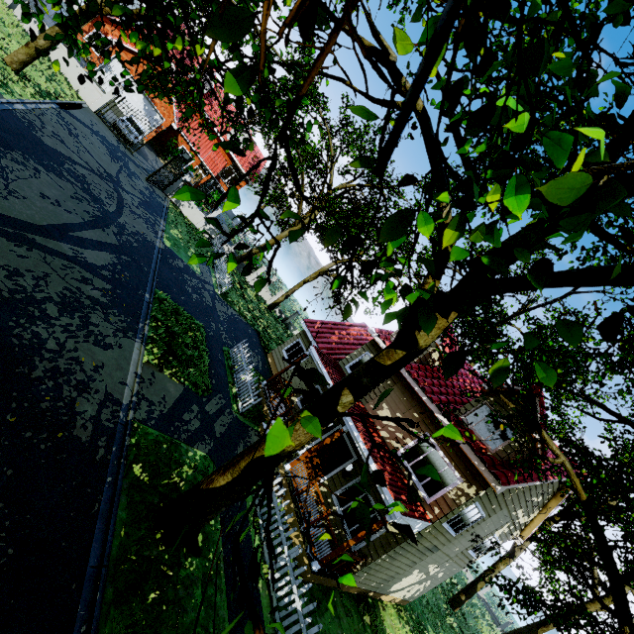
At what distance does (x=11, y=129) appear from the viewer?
1048 centimetres

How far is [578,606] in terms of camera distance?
25.5ft

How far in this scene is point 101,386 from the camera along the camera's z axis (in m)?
7.22

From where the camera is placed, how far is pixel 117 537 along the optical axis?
18.1 ft

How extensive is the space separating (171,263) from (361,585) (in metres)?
15.9

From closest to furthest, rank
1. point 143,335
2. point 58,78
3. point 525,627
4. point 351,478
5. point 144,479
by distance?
point 144,479 < point 143,335 < point 351,478 < point 58,78 < point 525,627

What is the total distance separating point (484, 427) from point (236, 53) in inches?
487

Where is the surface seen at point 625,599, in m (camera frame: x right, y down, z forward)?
(5.94, 5.44, 6.10)

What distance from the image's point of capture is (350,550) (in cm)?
1071

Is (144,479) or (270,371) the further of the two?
(270,371)

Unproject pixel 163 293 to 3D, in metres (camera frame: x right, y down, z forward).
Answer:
(-6.21, -0.94, 12.87)

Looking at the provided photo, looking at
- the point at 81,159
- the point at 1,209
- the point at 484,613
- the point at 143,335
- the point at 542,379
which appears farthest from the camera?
the point at 484,613

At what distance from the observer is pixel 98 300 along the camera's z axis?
356 inches

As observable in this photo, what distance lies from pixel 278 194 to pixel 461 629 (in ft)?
122

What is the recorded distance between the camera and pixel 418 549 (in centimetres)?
1110

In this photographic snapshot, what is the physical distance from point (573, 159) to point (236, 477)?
7.08 m

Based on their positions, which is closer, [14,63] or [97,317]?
[97,317]

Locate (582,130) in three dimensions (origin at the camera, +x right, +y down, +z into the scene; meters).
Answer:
(0.91, -0.64, 1.08)

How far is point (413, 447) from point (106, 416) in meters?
10.0

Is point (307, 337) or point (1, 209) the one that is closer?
point (1, 209)

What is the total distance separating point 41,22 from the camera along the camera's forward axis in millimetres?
4539

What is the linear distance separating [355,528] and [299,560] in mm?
2524

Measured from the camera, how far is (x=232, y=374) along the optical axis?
45.9 feet
